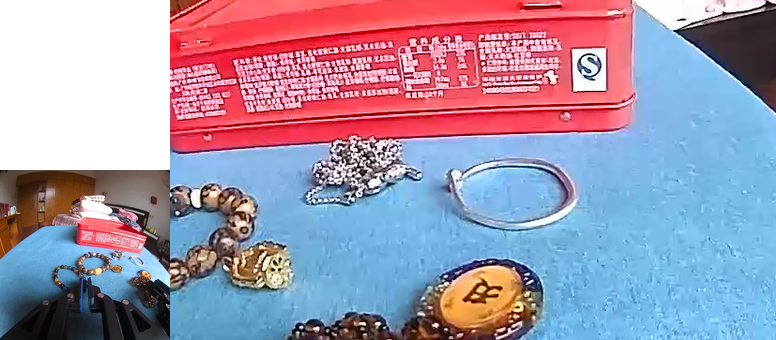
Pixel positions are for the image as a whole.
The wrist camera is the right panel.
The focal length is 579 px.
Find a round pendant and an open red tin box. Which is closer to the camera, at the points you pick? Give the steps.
Round pendant: pixel (483, 301), depth ≈ 15.6 cm
Open red tin box: pixel (397, 68), depth ≈ 25.3 cm
Depths: 15.6 < 25.3
Answer: round pendant
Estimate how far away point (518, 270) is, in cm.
16.7
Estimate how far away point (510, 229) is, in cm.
19.7
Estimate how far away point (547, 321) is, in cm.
15.7
